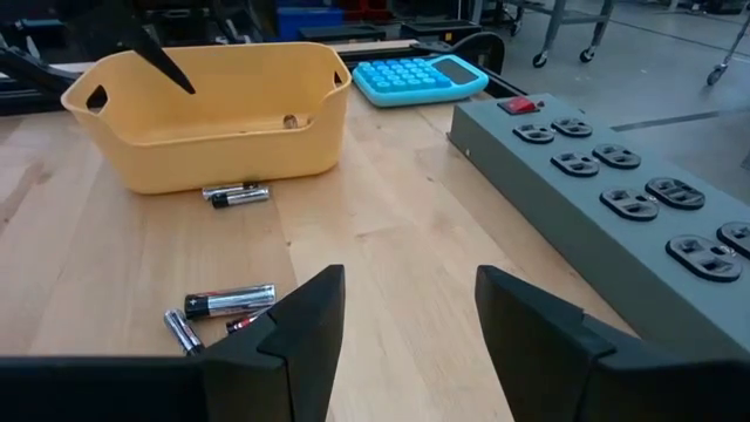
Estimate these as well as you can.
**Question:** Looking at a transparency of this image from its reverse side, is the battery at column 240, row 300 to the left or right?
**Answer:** Right.

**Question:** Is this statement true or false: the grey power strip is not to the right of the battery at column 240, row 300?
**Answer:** False.

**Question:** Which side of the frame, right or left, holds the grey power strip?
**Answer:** Right.

